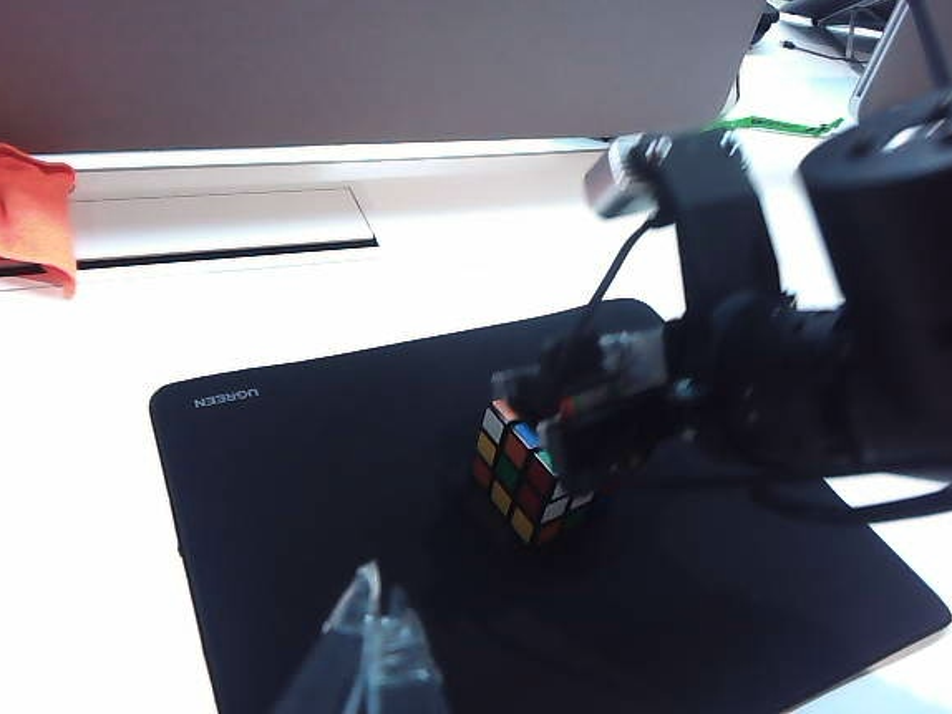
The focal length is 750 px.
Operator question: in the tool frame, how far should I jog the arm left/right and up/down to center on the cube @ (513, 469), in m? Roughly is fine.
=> 0.04 meters to the right / 0.17 meters down.
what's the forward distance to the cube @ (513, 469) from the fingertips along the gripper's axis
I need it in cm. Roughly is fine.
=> 23 centimeters.
